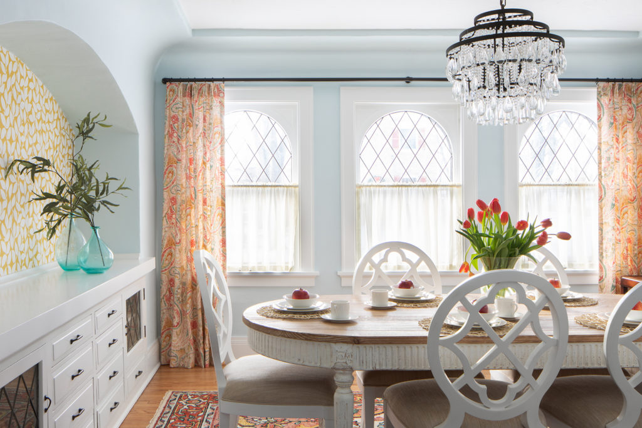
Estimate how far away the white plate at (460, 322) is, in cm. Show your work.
Edge pixels: (443, 321), (507, 323)
Physical size ≈ 24.5 cm
Size in the image = √((507 − 443)² + (323 − 321)²) = 64 px
Focal length ≈ 500 px
Depth = focal length × physical size ÷ size in the image = 500 × 24.5 ÷ 64 = 191.4 cm
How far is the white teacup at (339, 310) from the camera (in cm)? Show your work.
Edge pixels: (339, 299), (339, 320)
Physical size ≈ 8.3 cm
Size in the image = 320 − 299 = 21 px
Depth = focal length × physical size ÷ size in the image = 500 × 8.3 ÷ 21 = 197.6 cm
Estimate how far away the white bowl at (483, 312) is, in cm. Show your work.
Edge pixels: (457, 313), (496, 312)
Physical size ≈ 15.2 cm
Size in the image = √((496 − 457)² + (313 − 312)²) = 39 px
Depth = focal length × physical size ÷ size in the image = 500 × 15.2 ÷ 39 = 194.9 cm
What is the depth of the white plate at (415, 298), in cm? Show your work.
Edge pixels: (388, 297), (436, 296)
Physical size ≈ 23.8 cm
Size in the image = √((436 − 388)² + (297 − 296)²) = 48 px
Depth = focal length × physical size ÷ size in the image = 500 × 23.8 ÷ 48 = 247.9 cm
